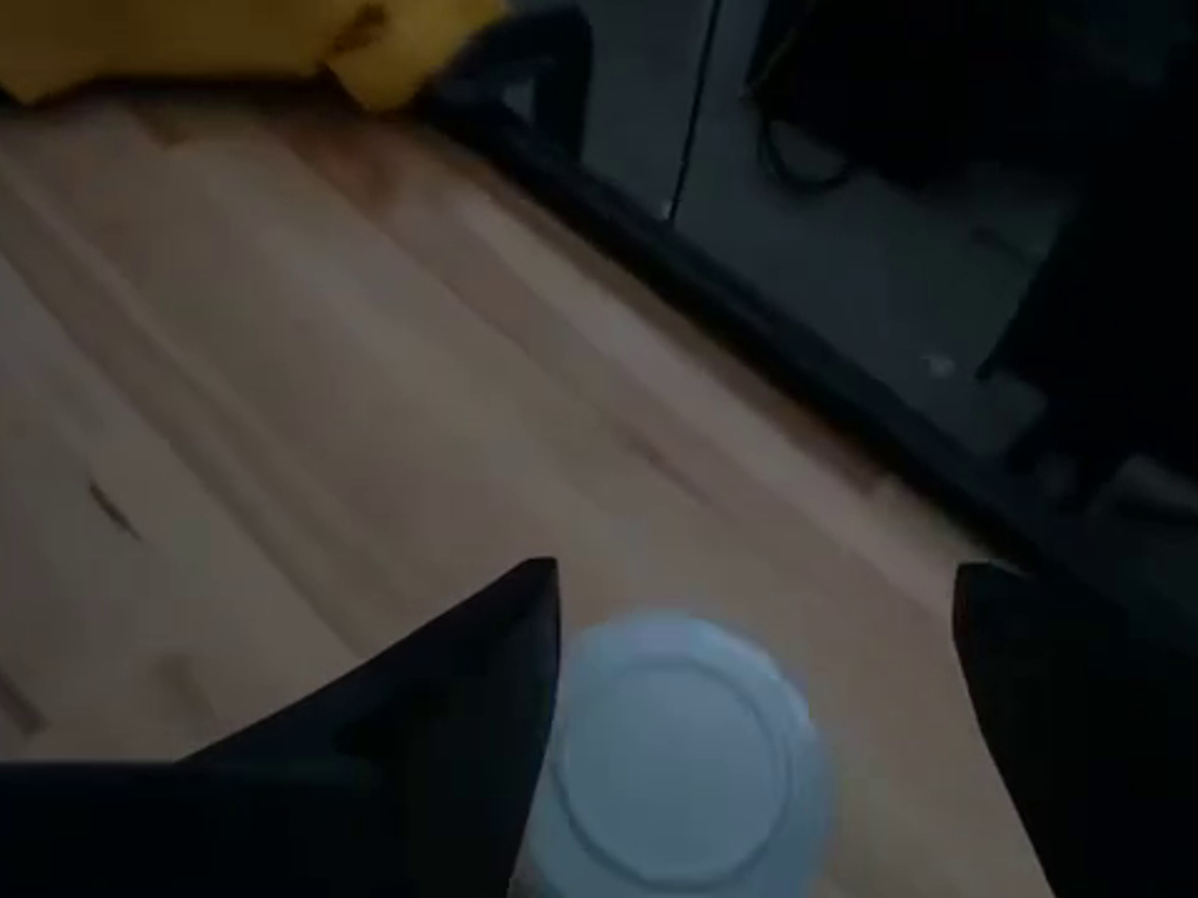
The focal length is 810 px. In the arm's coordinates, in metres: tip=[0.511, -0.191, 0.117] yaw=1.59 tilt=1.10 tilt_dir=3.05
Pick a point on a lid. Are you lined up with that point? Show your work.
Lid: pixel (677, 752)
Where the gripper would land if it went straight down: (739, 652)
Gap right in the picture ≈ -0.009 m
Gap up in the picture ≈ -0.016 m
Picture right, in the arm's axes = (cos(yaw), sin(yaw)) = (cos(1.59), sin(1.59)) = (-0.019, 1.000)
Picture up, in the arm's axes = (-sin(yaw), cos(yaw)) = (-1.000, -0.019)
Move = gap right · picture right + gap up · picture up = -0.009 · (-0.019, 1.000) + (-0.016) · (-1.000, -0.019) = (0.016, -0.009) m
Target = tip + move = (0.511, -0.191) + (0.016, -0.009) = (0.527, -0.200) m
Length of the move = √(0.016² + (-0.009)²) = 0.018 m
Lined up (within 0.02 m)? 0.018 < 0.02, so yes
